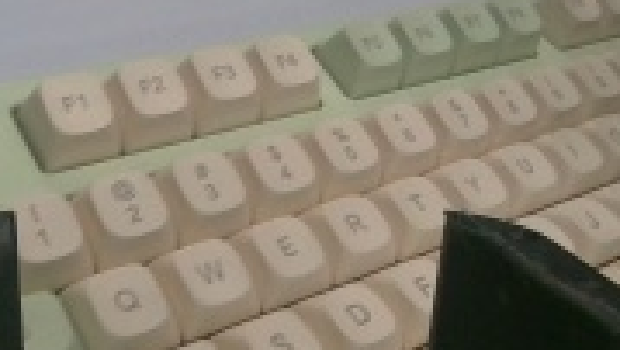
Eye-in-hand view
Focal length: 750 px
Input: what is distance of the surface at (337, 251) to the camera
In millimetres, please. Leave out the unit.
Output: 162
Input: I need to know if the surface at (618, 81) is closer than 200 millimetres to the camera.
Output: Nope.
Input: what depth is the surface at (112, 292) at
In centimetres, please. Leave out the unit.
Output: 13.2
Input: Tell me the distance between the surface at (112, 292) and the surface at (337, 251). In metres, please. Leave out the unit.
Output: 0.051
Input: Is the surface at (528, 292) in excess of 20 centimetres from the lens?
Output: Nope.
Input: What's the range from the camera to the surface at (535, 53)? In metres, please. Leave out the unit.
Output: 0.247
